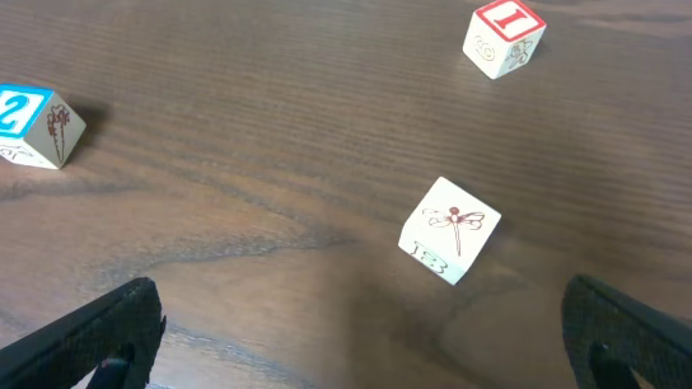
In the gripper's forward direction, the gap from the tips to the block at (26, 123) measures 11.0 centimeters.
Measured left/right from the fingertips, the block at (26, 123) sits 15.6 centimeters left.
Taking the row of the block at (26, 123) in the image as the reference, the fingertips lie below it.
